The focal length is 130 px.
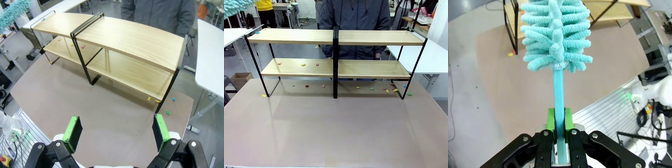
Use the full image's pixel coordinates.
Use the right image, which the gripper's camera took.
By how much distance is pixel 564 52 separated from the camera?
0.110m

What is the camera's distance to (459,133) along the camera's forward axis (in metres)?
1.131

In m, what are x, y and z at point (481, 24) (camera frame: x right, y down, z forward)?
(-1.102, -0.867, 1.392)

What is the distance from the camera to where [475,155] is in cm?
115.3

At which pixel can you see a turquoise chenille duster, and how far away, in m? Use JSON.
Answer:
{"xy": [556, 35], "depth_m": 0.095}

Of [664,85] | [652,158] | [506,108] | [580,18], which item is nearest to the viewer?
[580,18]

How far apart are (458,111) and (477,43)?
115.3 centimetres

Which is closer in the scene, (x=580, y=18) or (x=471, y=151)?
(x=580, y=18)

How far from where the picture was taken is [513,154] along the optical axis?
3.26 inches

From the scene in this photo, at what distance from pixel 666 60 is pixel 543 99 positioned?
6.101 feet

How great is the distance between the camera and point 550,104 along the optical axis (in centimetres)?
62.8

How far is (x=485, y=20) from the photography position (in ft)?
4.640

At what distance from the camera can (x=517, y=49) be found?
55.4 centimetres

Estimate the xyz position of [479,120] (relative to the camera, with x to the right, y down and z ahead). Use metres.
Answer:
(-0.952, 0.402, 1.245)

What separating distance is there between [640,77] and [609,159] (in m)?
2.349

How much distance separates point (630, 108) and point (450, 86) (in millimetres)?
2002

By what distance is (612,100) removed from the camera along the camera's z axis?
917mm

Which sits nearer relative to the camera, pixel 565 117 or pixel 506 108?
pixel 565 117
